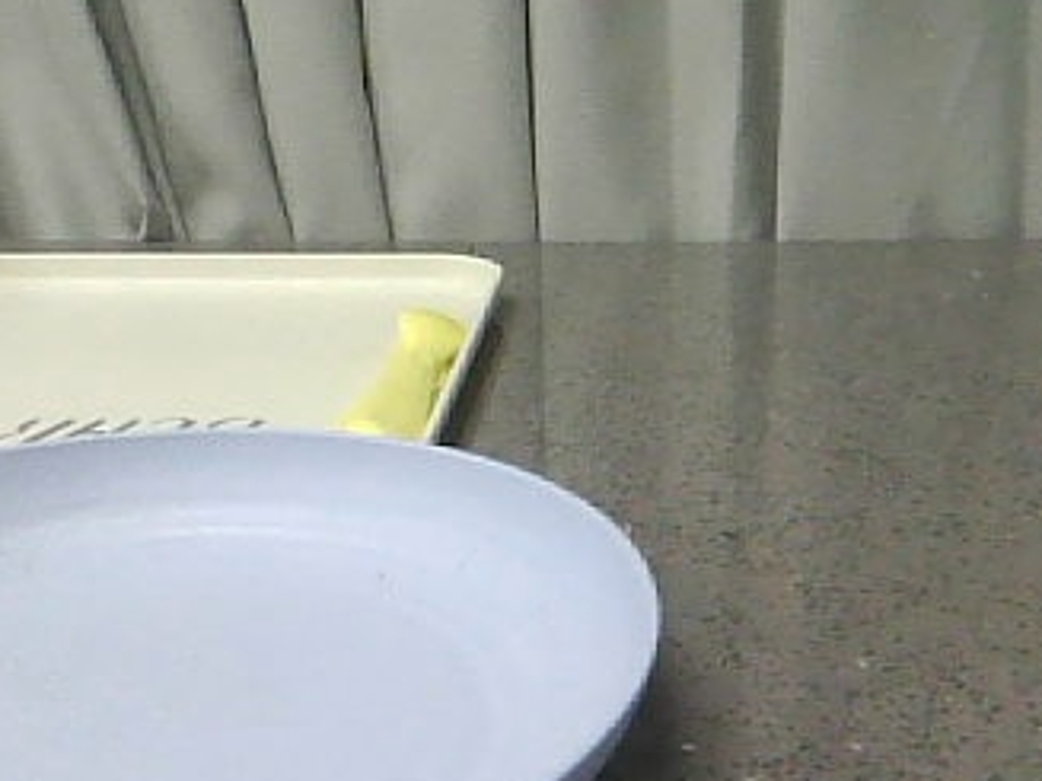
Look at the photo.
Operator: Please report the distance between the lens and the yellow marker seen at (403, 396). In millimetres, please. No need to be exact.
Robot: About 495 mm
